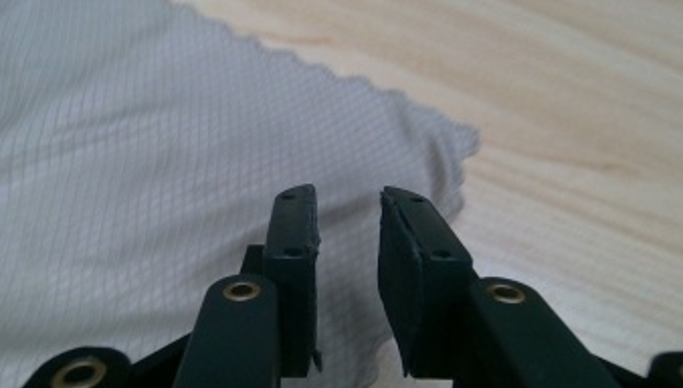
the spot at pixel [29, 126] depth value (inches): 5.3
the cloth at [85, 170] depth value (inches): 5.1
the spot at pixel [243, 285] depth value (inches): 2.7
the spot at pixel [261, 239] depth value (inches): 4.4
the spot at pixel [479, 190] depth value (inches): 5.6
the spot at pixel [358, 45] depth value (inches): 6.5
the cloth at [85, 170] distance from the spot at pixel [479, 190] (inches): 4.8
